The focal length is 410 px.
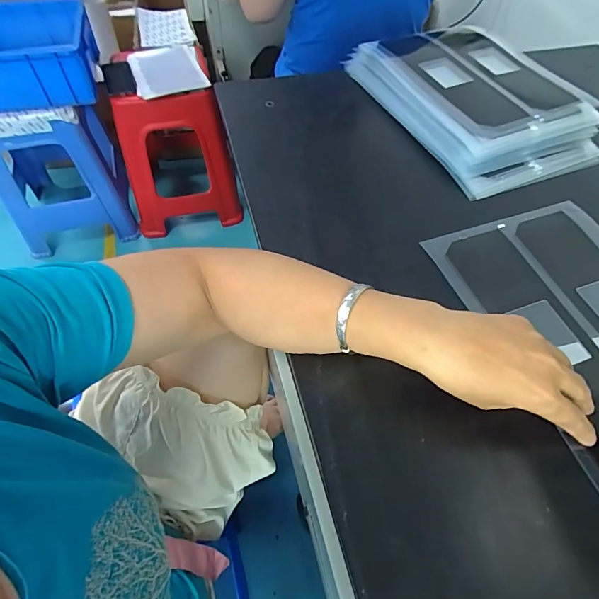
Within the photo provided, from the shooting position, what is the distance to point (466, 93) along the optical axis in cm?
55.2

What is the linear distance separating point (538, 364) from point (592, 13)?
1541 millimetres

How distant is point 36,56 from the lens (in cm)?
97.7

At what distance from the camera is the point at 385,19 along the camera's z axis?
3.053 feet

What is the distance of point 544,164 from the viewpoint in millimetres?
521

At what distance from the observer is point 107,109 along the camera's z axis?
1447mm

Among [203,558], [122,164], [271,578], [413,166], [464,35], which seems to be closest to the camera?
[203,558]

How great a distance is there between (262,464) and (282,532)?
610 mm

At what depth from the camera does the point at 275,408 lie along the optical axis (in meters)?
0.805

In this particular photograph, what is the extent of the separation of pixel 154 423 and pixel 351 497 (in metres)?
0.236

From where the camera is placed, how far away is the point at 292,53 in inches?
34.65

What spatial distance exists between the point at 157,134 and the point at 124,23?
0.524 metres

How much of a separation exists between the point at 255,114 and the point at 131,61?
850mm

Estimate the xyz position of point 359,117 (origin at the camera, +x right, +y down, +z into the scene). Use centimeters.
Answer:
(8.2, -25.1, 56.2)

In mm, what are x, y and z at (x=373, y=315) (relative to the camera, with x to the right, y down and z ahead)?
(57, 12, 313)

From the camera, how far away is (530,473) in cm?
33.4

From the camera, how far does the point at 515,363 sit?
11.44 inches

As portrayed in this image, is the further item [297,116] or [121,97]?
[121,97]

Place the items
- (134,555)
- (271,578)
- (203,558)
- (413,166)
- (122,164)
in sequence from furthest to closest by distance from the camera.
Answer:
(122,164), (271,578), (413,166), (203,558), (134,555)

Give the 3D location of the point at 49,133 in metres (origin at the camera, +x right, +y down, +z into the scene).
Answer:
(-0.658, -0.438, 1.077)

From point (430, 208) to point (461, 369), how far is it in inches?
12.13

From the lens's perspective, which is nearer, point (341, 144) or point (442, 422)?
point (442, 422)

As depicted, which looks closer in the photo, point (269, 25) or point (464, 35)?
point (464, 35)
